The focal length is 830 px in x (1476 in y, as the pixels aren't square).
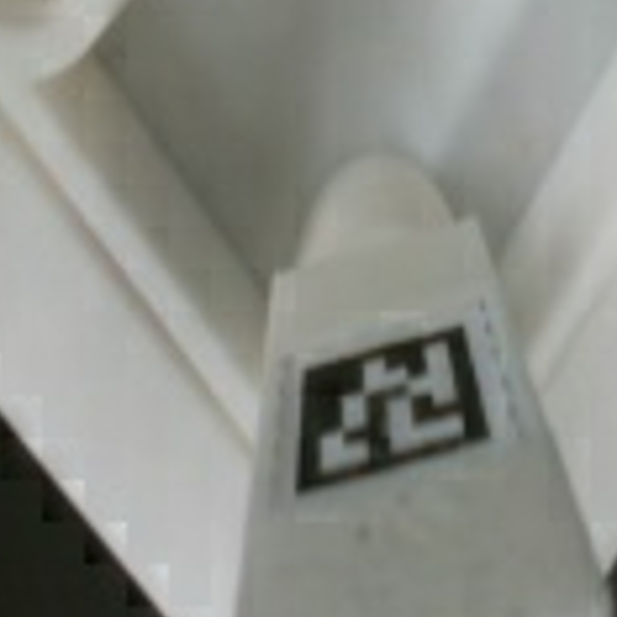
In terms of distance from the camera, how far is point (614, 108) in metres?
0.136

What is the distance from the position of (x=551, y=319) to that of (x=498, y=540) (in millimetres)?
57

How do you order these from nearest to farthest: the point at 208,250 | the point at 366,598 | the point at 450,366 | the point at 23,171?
1. the point at 366,598
2. the point at 450,366
3. the point at 23,171
4. the point at 208,250

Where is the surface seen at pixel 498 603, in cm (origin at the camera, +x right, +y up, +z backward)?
(1.6, -1.4, -6.8)

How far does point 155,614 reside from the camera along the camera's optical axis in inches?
6.66

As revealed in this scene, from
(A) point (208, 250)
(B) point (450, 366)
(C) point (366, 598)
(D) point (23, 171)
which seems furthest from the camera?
(A) point (208, 250)

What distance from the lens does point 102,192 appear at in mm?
123

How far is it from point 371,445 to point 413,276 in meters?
0.029

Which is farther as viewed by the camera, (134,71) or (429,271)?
(134,71)

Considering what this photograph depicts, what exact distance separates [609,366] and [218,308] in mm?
61

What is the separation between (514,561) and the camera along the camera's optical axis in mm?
71

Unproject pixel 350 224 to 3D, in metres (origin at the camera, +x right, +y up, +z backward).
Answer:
(0.007, 0.008, -0.135)

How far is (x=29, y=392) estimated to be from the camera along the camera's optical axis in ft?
0.420

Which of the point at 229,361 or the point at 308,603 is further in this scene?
the point at 229,361

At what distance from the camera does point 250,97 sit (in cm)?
14.6

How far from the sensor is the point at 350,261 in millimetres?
122

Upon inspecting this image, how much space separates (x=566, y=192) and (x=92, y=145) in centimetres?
7.7

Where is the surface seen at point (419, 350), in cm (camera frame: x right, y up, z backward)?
(1.3, -0.3, -10.1)

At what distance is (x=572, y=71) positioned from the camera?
0.144m

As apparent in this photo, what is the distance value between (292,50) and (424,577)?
0.083 metres

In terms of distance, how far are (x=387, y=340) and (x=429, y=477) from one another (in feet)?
0.074

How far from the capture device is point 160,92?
146mm

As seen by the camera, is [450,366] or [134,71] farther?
[134,71]
